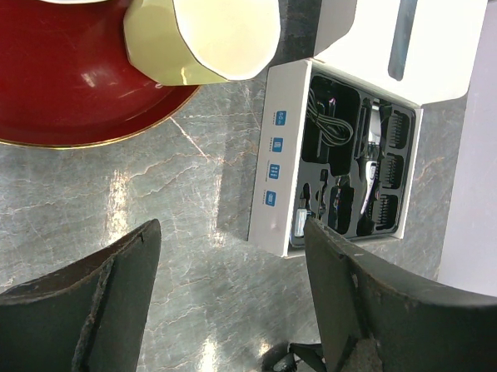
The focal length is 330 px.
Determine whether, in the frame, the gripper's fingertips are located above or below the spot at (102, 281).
above
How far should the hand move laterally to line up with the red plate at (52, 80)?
left 13.5 cm
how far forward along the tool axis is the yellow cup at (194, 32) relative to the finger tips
approx. 10.2 cm
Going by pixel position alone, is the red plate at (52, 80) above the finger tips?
yes
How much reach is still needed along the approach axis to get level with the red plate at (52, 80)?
approx. 13.3 cm
